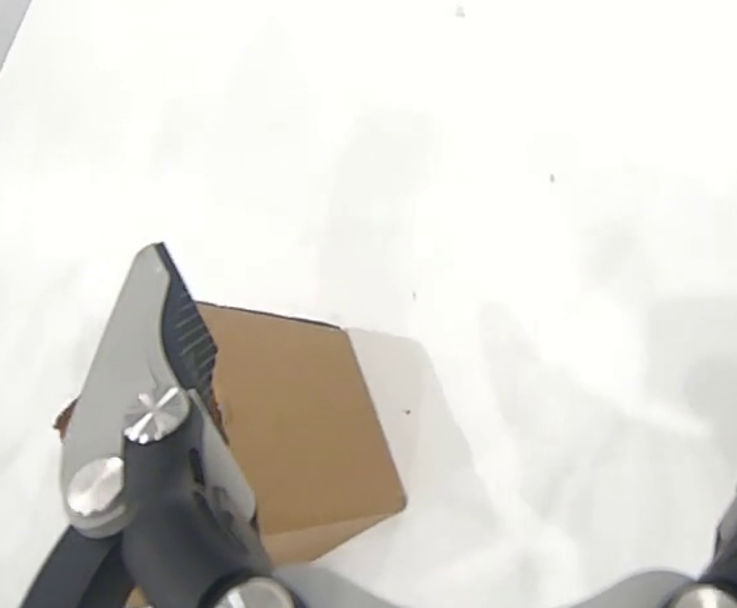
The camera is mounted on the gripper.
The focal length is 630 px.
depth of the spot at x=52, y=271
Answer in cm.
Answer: That's 46.5 cm.
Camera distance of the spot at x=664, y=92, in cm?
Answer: The camera is 21.6 cm from the spot at x=664, y=92.
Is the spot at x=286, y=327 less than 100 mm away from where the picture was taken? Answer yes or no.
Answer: No.
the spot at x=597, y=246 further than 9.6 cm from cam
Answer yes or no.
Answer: Yes.
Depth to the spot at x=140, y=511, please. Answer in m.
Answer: That's 0.081 m.
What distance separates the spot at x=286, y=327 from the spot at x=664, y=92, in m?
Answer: 0.174 m or so.
